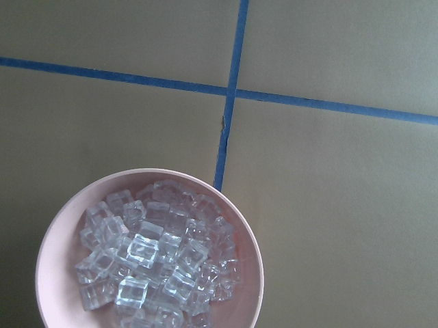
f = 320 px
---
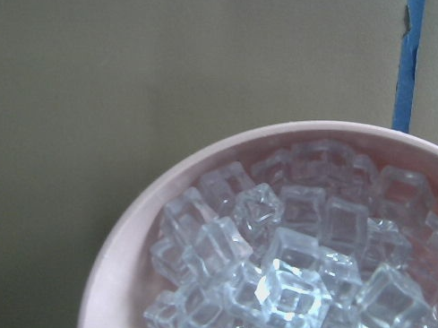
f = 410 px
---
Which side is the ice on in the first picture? left
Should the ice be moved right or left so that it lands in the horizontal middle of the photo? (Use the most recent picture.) left
